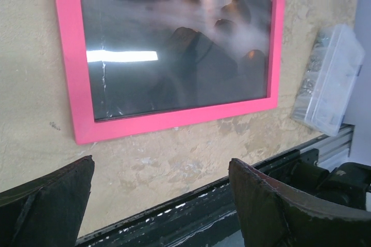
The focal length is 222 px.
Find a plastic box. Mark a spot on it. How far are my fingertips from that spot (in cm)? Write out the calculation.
Where the fingertips would meet: at (161, 161), depth: about 14.8 cm
Plastic box: at (330, 77), depth: about 42.7 cm
Forward = object depth - fingertip depth = 42.7 - 14.8 = 27.9 cm
Right of the fingertips: about 31.5 cm
Down from the fingertips: about -11.8 cm
Total distance = sqrt(forward^2 + right^2 + down^2) = sqrt(27.9^2 + 31.5^2 + (-11.8)^2) = 43.7 cm
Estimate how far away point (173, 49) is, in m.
0.28
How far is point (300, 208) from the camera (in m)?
0.07
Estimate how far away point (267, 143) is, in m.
0.43
